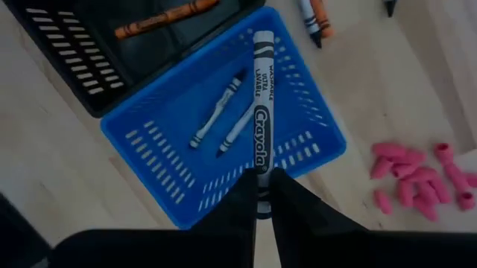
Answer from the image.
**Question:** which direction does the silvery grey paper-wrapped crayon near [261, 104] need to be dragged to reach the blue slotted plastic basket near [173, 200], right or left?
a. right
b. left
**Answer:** b.

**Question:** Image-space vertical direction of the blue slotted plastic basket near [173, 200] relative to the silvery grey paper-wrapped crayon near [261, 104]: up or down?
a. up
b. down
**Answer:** b.

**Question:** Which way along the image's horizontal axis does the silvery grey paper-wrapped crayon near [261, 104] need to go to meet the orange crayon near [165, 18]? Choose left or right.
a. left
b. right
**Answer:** a.

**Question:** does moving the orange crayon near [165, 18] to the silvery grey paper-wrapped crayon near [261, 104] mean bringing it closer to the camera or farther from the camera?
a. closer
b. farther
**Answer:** a.

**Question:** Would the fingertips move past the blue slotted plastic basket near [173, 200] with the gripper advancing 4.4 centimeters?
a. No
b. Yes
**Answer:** a.

